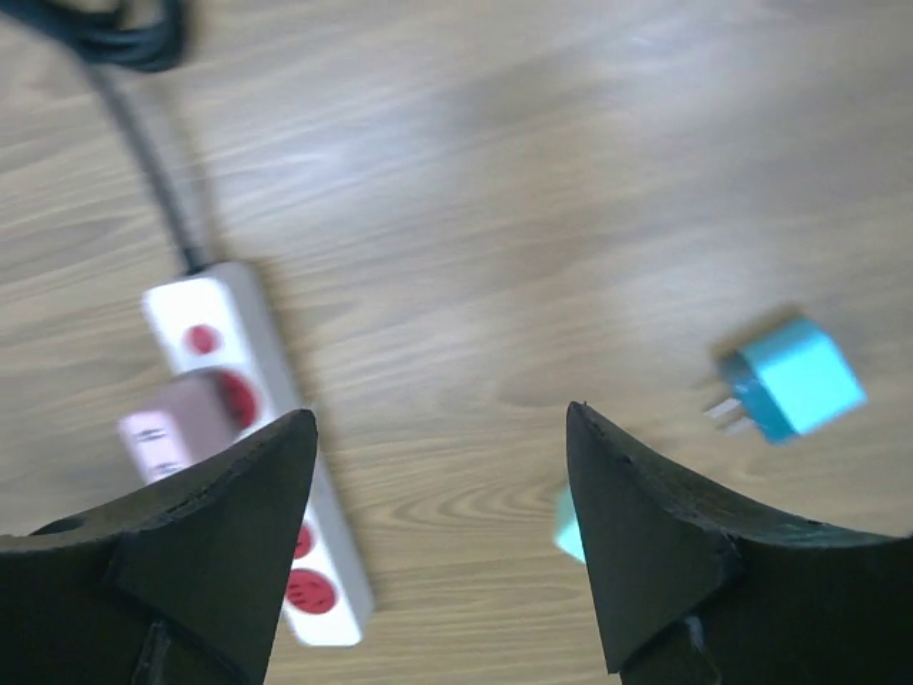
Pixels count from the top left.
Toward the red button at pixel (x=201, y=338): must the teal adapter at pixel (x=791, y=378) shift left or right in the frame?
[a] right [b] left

[b] left

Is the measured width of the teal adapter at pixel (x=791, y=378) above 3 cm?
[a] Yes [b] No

[a] Yes

